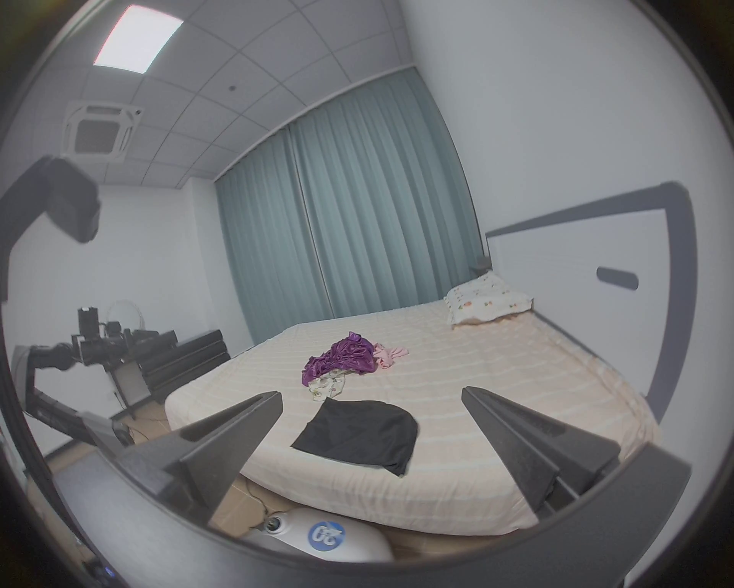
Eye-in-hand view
Please tell me whether point <405, 355> or point <406, 392> is farther from the camera. -> Point <405, 355>
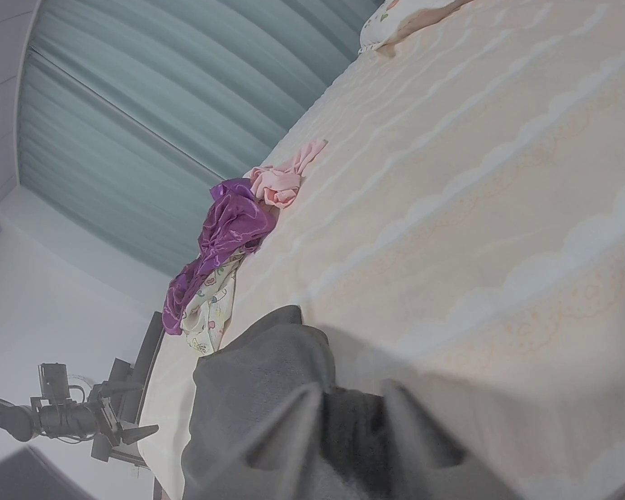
Please tell me whether point <339, 83> or point <245, 76> is farther from the camera. -> Point <245, 76>
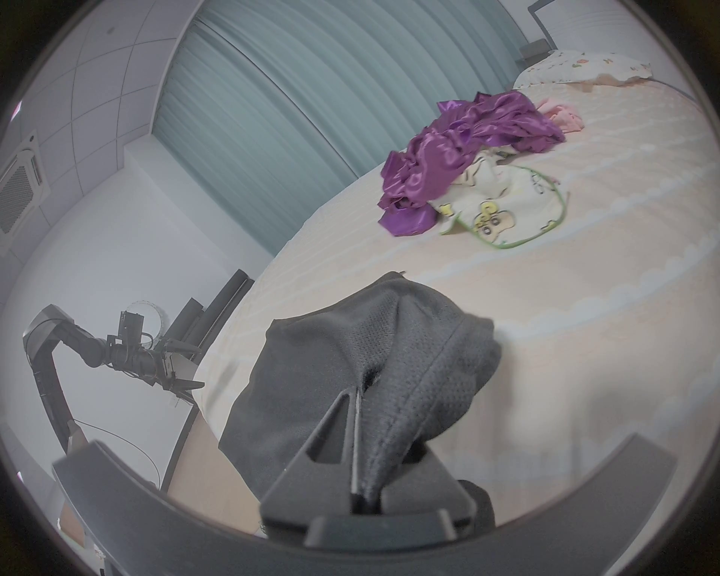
Please tell me whether point <253, 245> or point <339, 281> is farther from the camera. -> Point <253, 245>
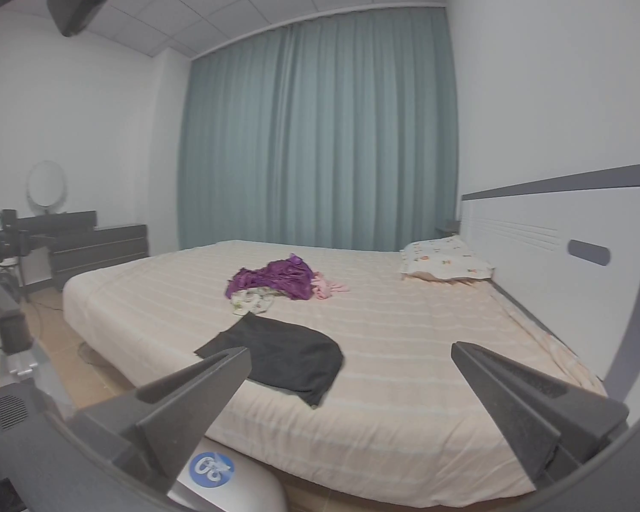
Please tell me whether point <529, 139> or point <382, 178> is farther from the camera. -> Point <382, 178>
